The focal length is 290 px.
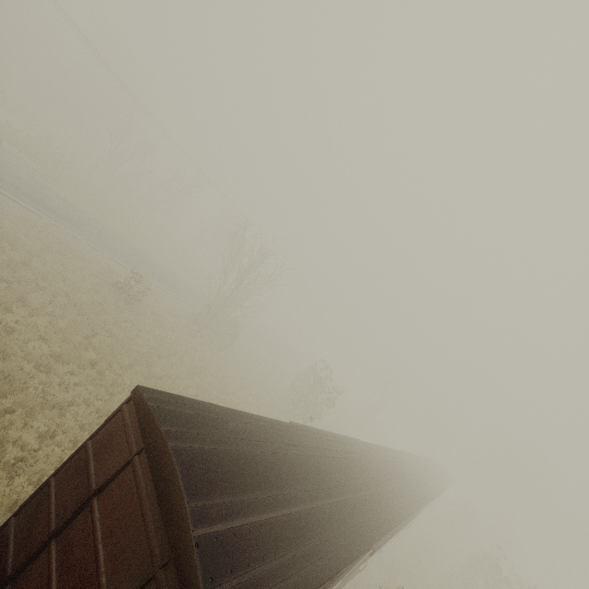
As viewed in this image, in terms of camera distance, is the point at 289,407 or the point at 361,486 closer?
the point at 361,486

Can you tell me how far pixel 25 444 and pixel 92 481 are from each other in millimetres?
5769

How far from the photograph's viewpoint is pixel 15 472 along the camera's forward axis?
299 inches

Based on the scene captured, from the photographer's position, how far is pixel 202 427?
508 cm

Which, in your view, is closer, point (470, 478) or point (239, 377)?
point (239, 377)

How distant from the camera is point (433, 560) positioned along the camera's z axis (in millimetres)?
25438

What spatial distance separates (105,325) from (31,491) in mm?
9453

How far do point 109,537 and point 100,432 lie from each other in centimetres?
157

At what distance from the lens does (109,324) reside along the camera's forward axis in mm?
15461

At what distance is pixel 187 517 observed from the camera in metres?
3.43

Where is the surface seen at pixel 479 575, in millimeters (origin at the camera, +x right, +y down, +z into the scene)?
(13322, 20198, 21156)

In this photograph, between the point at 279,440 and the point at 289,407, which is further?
the point at 289,407

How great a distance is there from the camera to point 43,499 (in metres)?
4.77

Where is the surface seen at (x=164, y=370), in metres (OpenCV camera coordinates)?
(-6.81, 3.97, 15.41)

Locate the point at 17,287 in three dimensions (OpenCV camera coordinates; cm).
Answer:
(-1166, -29, 1242)

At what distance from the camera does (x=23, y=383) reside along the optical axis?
9.55 meters

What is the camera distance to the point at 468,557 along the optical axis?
23656mm

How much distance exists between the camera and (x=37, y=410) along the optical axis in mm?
9273

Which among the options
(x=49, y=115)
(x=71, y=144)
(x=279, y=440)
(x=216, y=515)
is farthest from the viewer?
(x=49, y=115)

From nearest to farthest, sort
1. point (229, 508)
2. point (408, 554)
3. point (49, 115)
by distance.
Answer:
point (229, 508), point (408, 554), point (49, 115)

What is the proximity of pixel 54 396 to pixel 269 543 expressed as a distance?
9.16 m

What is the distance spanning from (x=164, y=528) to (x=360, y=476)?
7586 mm
